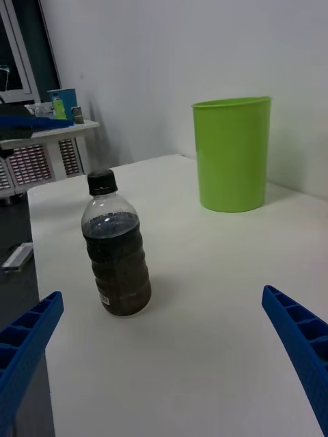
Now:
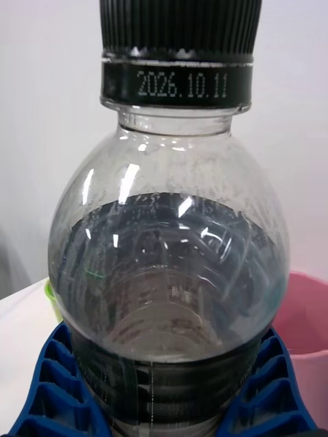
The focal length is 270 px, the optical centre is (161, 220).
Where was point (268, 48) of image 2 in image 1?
out of view
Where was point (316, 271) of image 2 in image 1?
out of view
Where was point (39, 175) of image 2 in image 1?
[172, 53]
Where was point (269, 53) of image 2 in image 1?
out of view
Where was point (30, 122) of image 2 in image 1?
out of view
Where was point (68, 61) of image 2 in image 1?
out of view
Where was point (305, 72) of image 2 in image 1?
out of view
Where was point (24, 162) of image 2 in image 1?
[159, 43]
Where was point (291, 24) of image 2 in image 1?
out of view
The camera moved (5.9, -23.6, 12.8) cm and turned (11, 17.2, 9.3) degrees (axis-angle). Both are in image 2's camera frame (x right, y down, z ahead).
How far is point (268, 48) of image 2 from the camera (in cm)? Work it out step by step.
Match in image 1: out of view, so can't triangulate
Depth ≈ 31.5 cm
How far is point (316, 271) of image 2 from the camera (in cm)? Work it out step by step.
Match in image 1: out of view, so can't triangulate
Depth ≈ 36.5 cm
